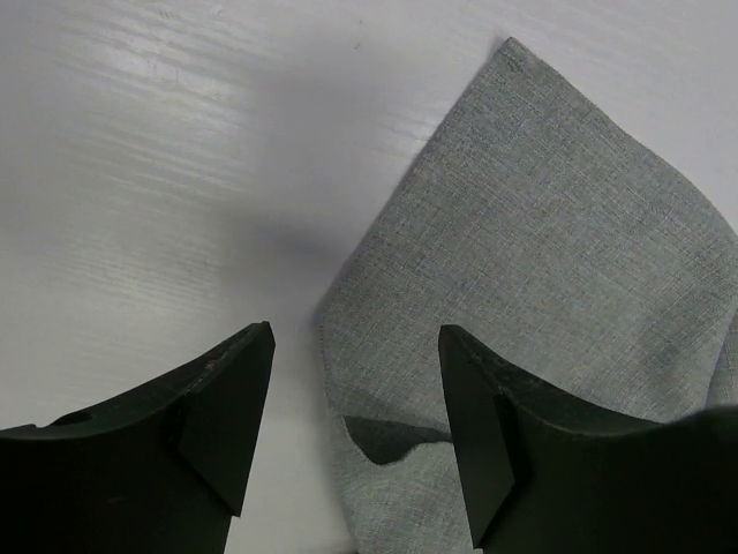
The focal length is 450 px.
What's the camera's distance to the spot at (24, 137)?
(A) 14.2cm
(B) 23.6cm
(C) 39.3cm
A
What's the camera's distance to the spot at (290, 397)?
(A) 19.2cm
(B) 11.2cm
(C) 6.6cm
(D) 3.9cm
A
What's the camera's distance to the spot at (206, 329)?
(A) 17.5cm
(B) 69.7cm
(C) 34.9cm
A
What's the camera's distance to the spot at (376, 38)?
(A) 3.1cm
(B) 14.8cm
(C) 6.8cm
B
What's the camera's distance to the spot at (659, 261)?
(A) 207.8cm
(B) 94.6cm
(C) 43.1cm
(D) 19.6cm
D
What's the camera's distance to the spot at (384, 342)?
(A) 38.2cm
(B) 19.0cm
B
